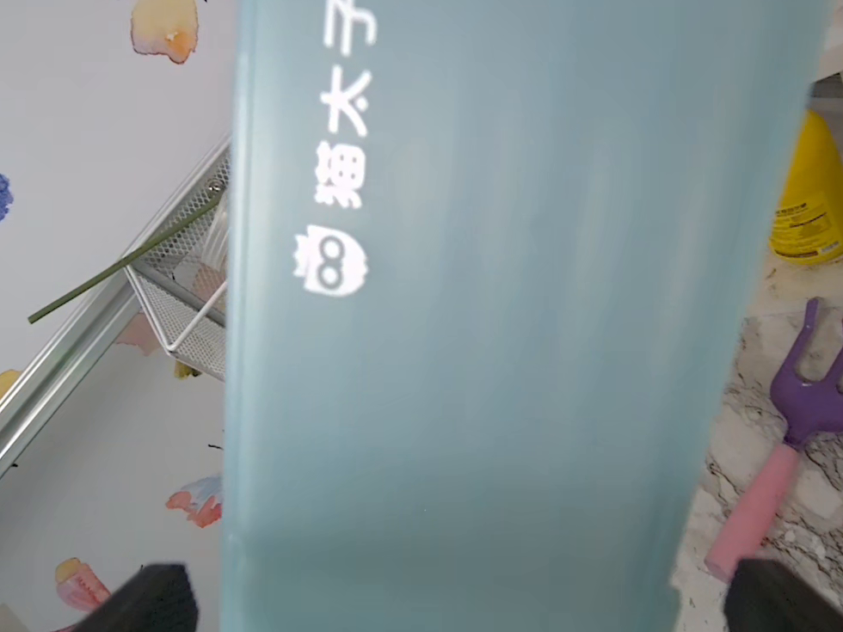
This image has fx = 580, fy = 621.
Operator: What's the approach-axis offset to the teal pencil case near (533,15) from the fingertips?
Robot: 10 mm.
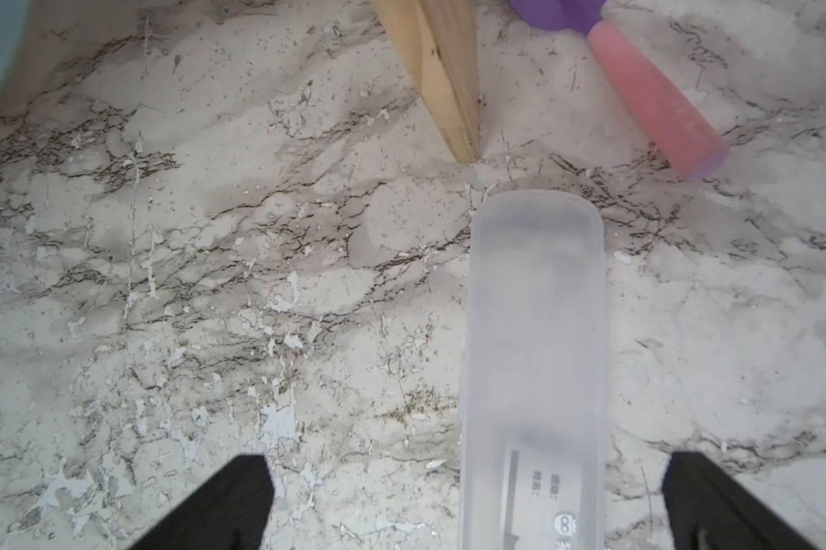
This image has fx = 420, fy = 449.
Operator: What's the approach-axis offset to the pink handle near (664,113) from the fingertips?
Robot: 164 mm.
